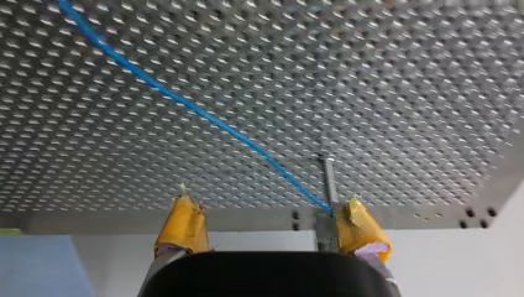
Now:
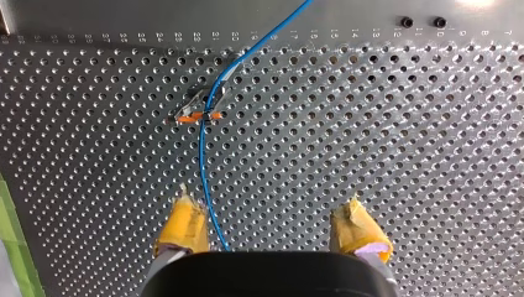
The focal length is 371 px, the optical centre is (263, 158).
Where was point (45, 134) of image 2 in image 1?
out of view
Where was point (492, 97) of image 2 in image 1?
out of view
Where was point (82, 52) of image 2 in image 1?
out of view
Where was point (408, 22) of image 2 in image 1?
out of view
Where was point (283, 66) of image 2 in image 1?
out of view
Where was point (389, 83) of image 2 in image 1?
out of view
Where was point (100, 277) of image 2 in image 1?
out of view
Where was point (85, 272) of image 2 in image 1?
out of view
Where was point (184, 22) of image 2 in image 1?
out of view
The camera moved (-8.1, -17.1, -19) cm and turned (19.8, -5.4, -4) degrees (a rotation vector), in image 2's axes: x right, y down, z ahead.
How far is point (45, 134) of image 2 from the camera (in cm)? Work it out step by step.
Match in image 1: out of view, so can't triangulate
Depth ≈ 46.6 cm
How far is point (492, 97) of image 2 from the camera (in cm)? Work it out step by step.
Match in image 1: out of view, so can't triangulate
Depth ≈ 38.1 cm
